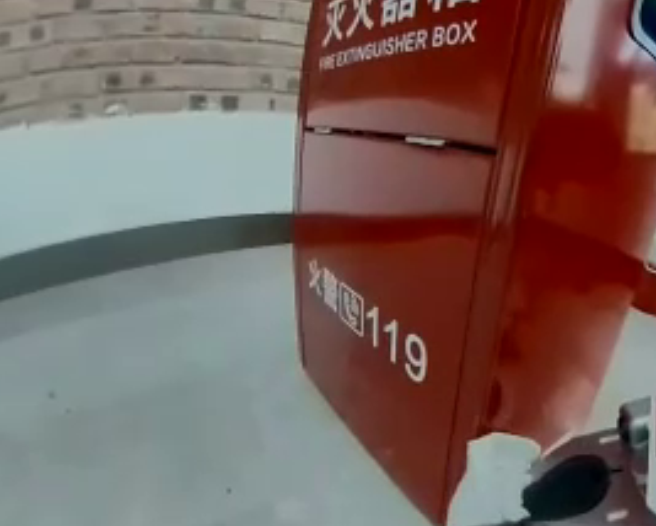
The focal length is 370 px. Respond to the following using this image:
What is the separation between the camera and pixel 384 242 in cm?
27.4

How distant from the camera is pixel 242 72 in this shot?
997 mm

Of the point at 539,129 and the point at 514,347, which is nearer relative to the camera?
the point at 539,129

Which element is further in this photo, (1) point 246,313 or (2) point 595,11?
(1) point 246,313

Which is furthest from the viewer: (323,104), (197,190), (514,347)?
(197,190)

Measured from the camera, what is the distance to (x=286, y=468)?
37.0cm

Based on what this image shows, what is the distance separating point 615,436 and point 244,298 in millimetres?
693

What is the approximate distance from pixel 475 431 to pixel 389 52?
0.258 m

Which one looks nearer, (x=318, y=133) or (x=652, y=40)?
(x=652, y=40)

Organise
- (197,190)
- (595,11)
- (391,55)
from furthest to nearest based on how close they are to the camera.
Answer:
1. (197,190)
2. (391,55)
3. (595,11)

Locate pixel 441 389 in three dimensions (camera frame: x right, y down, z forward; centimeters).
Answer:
(6.9, 8.3, 22.9)

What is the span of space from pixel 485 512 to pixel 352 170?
0.900 ft

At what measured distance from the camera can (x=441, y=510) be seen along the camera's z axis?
25.6 cm

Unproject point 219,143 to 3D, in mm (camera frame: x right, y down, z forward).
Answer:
(-279, -295, 1019)

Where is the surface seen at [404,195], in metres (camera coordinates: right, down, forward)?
(0.047, -0.044, 0.245)

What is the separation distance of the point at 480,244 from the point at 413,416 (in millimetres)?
153

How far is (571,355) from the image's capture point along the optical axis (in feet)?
0.755

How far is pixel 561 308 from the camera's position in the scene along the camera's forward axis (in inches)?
7.93

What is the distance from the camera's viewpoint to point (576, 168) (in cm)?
16.7

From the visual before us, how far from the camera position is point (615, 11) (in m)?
0.139

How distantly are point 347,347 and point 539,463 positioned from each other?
205 millimetres

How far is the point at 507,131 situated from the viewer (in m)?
0.162

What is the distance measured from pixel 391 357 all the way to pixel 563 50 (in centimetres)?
23.1
